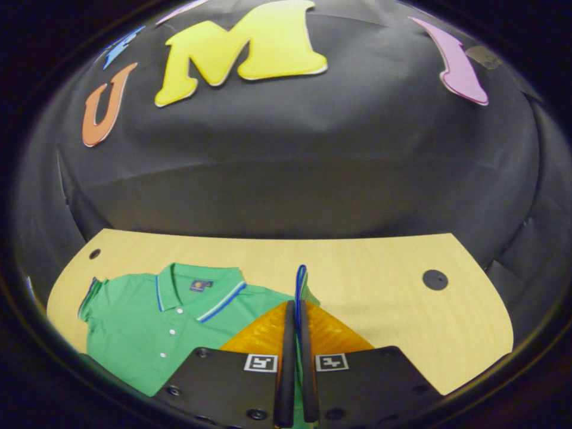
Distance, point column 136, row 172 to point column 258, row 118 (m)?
That's roughly 0.332 meters.
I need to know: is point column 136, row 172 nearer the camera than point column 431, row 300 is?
no
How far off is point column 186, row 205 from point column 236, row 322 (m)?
About 0.293 meters apart.
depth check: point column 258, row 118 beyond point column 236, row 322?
yes
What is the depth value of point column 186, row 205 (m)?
The camera is 0.381 meters from point column 186, row 205.
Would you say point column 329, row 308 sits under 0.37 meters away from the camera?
yes
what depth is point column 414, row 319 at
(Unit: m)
The depth is 0.182 meters.
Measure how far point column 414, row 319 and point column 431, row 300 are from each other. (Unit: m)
Close to 0.051 meters.
